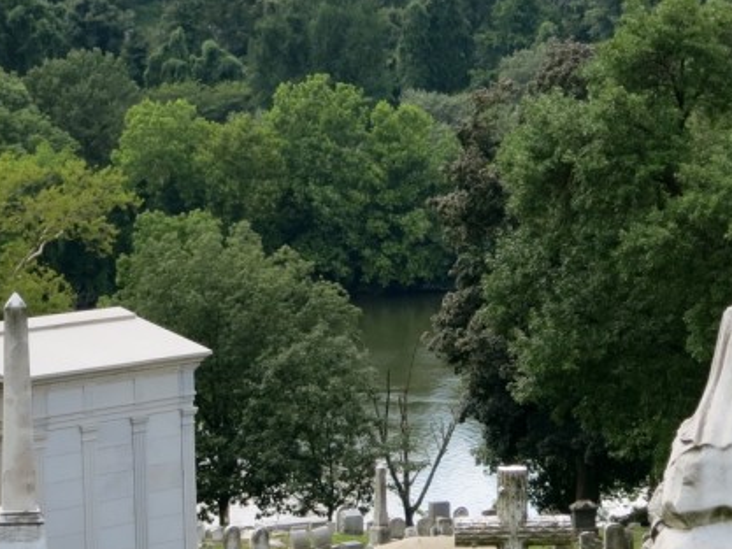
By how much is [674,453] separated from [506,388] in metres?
31.1

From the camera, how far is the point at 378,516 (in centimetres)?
4068

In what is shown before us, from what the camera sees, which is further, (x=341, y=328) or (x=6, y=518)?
(x=341, y=328)

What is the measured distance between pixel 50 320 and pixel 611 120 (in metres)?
7.89

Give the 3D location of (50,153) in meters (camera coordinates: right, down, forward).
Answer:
(-7.87, -3.01, 69.86)

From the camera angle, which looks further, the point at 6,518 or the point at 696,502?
the point at 6,518

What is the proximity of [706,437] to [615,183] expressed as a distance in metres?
25.0

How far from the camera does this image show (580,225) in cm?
3528

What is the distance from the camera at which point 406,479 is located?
161 feet

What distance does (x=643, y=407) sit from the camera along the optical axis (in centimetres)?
3462

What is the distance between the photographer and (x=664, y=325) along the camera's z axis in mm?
34300

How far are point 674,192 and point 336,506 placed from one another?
1268 cm

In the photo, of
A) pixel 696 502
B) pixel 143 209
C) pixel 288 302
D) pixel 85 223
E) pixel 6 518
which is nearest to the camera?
pixel 696 502

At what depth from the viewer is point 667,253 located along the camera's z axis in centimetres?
3355

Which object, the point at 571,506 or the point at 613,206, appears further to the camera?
the point at 571,506

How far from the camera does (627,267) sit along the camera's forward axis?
112 feet

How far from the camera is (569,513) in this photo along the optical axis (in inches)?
1630

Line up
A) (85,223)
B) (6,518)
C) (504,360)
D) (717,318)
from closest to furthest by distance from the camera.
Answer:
(6,518) → (717,318) → (504,360) → (85,223)

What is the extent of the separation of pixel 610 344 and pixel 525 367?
1.38 meters

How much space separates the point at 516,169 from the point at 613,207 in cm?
151

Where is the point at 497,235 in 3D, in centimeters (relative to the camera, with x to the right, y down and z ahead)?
(203, -60, 4290)

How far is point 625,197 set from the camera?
115ft

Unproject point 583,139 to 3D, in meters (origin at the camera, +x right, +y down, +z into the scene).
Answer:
(2.80, -1.74, 35.78)
